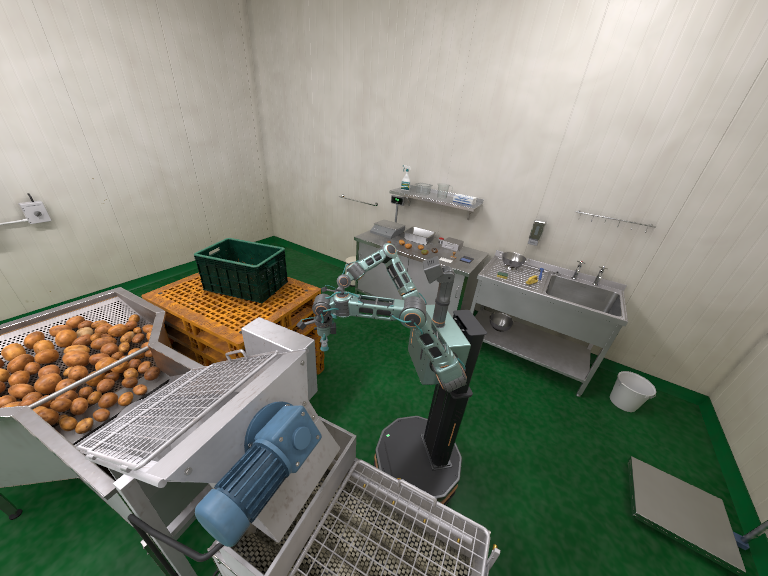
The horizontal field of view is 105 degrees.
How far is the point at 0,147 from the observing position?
2611 mm

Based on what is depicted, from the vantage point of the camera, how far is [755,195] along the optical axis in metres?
2.14

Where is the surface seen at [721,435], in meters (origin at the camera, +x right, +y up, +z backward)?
(2.755, -1.204, -2.428)

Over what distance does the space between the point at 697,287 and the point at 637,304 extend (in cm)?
41.8

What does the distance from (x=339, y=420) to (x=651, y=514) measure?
2.15m

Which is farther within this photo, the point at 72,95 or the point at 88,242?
the point at 88,242

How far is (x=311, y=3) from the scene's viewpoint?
3368mm

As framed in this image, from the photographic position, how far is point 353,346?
316.7 cm

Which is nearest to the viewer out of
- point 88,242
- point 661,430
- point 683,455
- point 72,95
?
point 683,455

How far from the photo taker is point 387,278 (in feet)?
11.43

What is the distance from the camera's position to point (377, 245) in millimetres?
3328

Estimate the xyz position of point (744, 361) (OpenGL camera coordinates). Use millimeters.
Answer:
(3034, -619, -2503)

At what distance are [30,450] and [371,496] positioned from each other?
173.0 cm

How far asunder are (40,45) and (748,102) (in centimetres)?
557.1

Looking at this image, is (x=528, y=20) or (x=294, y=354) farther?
(x=528, y=20)

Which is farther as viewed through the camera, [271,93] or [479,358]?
[271,93]

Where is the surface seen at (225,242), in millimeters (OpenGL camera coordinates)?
(-1258, 361, -2360)

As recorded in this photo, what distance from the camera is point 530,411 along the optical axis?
2.61 m

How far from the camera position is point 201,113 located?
150.07 inches

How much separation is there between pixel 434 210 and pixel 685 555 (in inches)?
129.80

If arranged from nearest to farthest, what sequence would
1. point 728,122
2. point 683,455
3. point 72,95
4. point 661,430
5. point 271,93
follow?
point 728,122 < point 683,455 < point 661,430 < point 72,95 < point 271,93

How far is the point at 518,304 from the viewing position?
274.3 cm

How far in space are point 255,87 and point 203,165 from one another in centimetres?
138.0
